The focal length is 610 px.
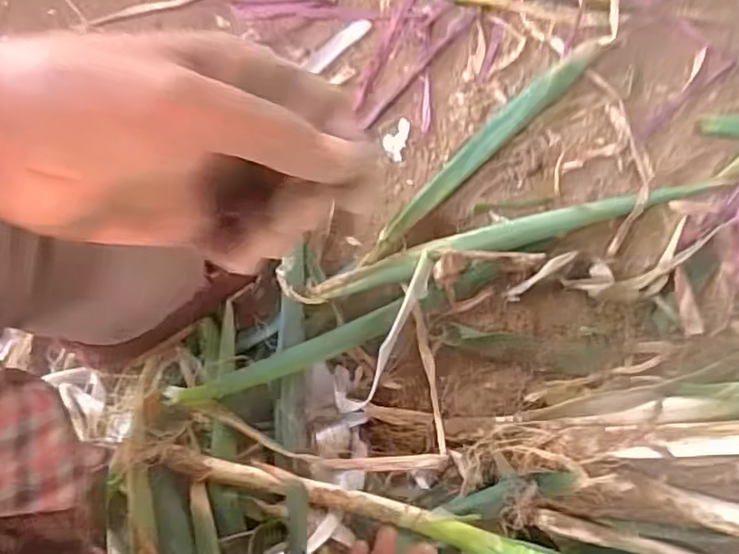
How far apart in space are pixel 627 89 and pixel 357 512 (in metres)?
0.549

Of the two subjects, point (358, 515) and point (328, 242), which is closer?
point (358, 515)

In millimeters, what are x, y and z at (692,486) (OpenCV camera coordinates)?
(314, 204, 592)

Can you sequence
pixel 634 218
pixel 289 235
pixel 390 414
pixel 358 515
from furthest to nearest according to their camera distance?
pixel 634 218 > pixel 390 414 > pixel 358 515 > pixel 289 235

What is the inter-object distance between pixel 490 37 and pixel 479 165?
15.7 centimetres

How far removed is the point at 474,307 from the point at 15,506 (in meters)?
0.453

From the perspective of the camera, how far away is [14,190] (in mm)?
192

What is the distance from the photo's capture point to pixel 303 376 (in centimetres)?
59.5

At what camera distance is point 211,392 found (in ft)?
1.829

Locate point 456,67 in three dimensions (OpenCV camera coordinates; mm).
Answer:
(98, -238, 709)

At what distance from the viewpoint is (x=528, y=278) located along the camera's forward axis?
656 millimetres

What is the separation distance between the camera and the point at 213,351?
2.047 feet

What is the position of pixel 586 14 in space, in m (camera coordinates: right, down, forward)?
(0.246, -0.297, 0.715)

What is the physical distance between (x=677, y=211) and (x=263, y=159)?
0.603m

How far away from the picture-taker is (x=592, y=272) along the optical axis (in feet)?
2.167

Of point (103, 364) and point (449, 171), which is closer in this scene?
point (103, 364)

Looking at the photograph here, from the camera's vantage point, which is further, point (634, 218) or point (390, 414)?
point (634, 218)

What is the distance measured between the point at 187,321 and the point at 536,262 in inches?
14.65

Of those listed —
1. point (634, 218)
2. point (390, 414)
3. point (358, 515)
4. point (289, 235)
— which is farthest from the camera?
point (634, 218)

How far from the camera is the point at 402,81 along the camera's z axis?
704 mm

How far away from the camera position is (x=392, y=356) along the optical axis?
0.625 m

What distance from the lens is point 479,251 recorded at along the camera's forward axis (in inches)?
25.52

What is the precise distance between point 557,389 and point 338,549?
0.923 ft
